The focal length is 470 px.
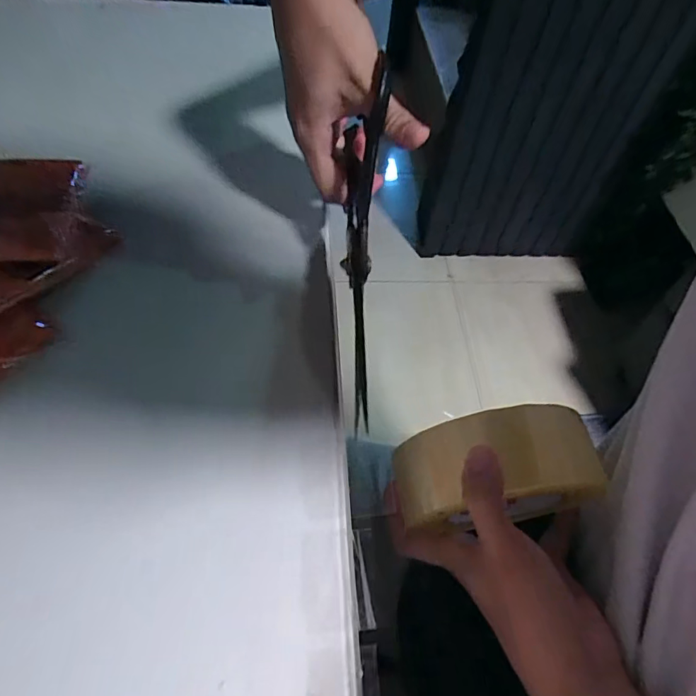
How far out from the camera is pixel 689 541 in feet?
0.741

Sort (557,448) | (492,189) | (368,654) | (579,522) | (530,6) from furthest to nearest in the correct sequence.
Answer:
(492,189) → (530,6) → (579,522) → (557,448) → (368,654)

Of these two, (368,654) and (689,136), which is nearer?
(368,654)

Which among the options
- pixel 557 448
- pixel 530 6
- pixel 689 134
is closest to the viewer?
pixel 557 448

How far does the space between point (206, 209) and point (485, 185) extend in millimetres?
1113

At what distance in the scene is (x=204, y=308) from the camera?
0.347m

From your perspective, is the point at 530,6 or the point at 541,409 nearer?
the point at 541,409

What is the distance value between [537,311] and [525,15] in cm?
75.0

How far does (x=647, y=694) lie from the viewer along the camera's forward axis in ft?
0.810

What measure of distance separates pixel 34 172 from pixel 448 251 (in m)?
1.232

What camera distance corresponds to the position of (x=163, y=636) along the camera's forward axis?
0.231 meters

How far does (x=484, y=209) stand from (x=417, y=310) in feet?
1.143

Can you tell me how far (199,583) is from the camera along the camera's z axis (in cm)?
24.3

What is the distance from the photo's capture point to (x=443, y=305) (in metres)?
1.402

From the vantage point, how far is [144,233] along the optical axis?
1.224 ft

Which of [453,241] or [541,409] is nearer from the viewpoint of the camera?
[541,409]

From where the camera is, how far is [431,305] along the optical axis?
1.399m

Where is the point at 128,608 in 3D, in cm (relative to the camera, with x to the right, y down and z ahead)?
(-11.0, 13.1, 23.8)

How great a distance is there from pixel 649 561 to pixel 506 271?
1.270 metres

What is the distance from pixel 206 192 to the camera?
406 millimetres

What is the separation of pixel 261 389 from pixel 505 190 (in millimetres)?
1239

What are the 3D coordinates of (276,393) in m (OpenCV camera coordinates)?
(-0.047, 0.030, 0.308)

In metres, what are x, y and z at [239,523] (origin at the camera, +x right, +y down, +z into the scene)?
(-0.059, 0.095, 0.257)
